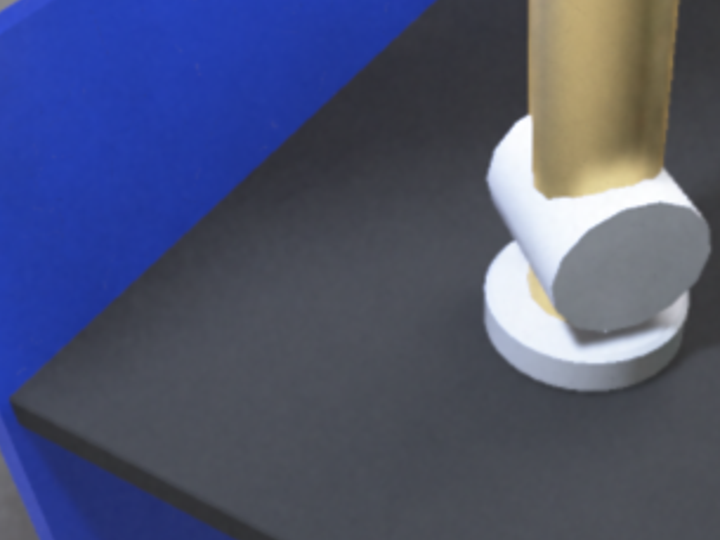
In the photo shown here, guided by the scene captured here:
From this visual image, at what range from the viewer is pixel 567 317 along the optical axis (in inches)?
27.18

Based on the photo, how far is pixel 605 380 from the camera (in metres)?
0.72

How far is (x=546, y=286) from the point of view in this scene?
68.3 cm

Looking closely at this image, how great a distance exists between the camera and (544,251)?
2.215 ft

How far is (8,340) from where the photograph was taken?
0.74 m

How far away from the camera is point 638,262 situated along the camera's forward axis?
675mm
